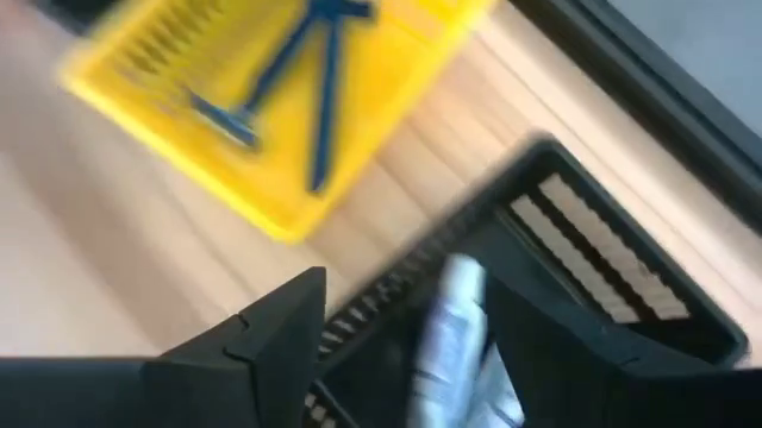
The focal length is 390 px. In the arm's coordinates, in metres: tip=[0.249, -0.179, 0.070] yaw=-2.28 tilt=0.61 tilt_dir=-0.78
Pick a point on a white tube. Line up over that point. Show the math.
White tube: pixel (453, 321)
Spot straight below the gripper: (396, 293)
Offset right in the picture ≈ 0.022 m
Offset up in the picture ≈ -0.012 m
Picture right, in the arm's axes = (cos(yaw), sin(yaw)) = (cos(-2.28), sin(-2.28)) = (-0.651, -0.759)
Picture up, in the arm's axes = (-sin(yaw), cos(yaw)) = (0.759, -0.651)
Move = offset right × picture right + offset up × picture up = 0.022 × (-0.651, -0.759) + (-0.012) × (0.759, -0.651) = (-0.023, -0.009) m
Target = tip + move = (0.249, -0.179) + (-0.023, -0.009) = (0.226, -0.188) m
Distance to move = √((-0.023)² + (-0.009)²) = 0.025 m
Lined up to begin with (within 0.02 m)? 0.025 ≥ 0.02, so no
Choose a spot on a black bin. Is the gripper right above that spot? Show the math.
Black bin: pixel (595, 238)
Spot straight below the gripper: (396, 293)
Offset right in the picture ≈ 0.085 m
Offset up in the picture ≈ 0.023 m
Picture right, in the arm's axes = (cos(yaw), sin(yaw)) = (cos(-2.28), sin(-2.28)) = (-0.651, -0.759)
Picture up, in the arm's axes = (-sin(yaw), cos(yaw)) = (0.759, -0.651)
Move = offset right × picture right + offset up × picture up = 0.085 × (-0.651, -0.759) + 0.023 × (0.759, -0.651) = (-0.038, -0.079) m
Target = tip + move = (0.249, -0.179) + (-0.038, -0.079) = (0.211, -0.258) m
Distance to move = √((-0.038)² + (-0.079)²) = 0.088 m
Lined up (within 0.02 m)? 0.088 ≥ 0.02, so no
